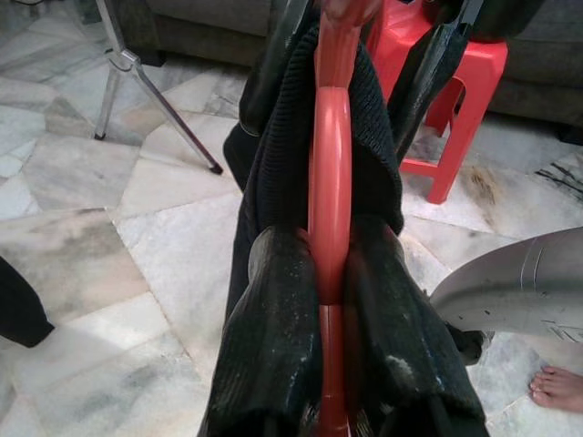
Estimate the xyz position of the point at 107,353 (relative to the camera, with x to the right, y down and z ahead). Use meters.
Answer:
(-0.386, 0.282, 0.749)

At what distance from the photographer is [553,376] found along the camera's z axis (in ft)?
2.537

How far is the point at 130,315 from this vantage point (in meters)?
0.795

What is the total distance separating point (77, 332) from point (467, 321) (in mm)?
754

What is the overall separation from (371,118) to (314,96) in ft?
0.050

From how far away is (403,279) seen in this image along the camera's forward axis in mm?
67

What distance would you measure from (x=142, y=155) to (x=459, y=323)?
935mm

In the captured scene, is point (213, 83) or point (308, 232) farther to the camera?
point (213, 83)

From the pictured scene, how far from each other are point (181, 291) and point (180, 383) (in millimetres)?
196

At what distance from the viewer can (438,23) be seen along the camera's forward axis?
0.399 ft

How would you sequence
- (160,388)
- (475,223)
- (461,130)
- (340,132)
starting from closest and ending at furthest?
(340,132) → (160,388) → (461,130) → (475,223)

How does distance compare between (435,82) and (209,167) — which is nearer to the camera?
(435,82)

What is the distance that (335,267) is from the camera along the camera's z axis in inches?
3.07

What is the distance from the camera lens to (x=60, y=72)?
1.238 meters

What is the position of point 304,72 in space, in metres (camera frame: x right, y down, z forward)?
(0.002, -0.034, 0.087)

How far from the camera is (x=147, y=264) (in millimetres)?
864

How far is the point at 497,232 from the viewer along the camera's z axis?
1.006 meters

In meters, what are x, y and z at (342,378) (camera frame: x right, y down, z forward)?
(0.010, 0.032, 0.072)

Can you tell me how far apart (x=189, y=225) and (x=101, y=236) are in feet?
0.694

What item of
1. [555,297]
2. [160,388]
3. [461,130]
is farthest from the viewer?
[461,130]

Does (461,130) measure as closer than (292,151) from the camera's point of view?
No

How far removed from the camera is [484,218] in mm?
1031

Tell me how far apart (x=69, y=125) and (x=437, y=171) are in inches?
42.35
